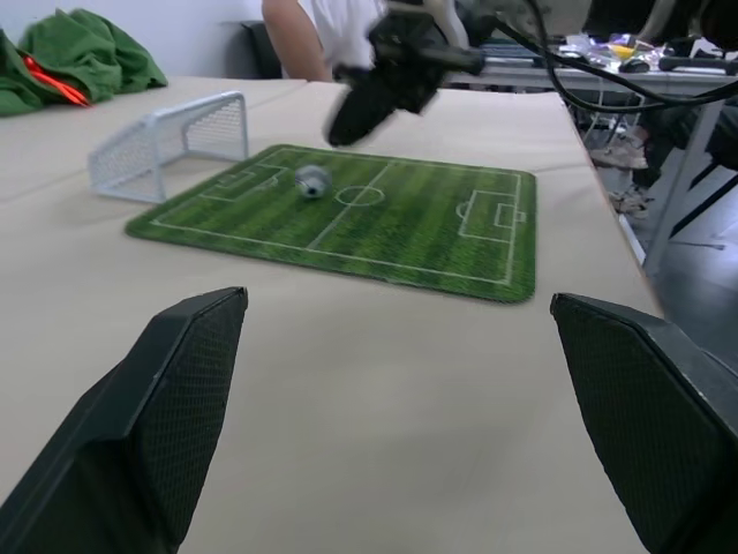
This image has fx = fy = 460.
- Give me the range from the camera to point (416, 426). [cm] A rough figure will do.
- 14 centimeters.
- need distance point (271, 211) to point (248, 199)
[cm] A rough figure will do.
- 3 centimeters.
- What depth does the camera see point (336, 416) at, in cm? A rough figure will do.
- 15 centimeters.
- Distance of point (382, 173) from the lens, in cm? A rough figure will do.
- 35 centimeters.
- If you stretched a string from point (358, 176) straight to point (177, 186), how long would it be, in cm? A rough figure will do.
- 13 centimeters.
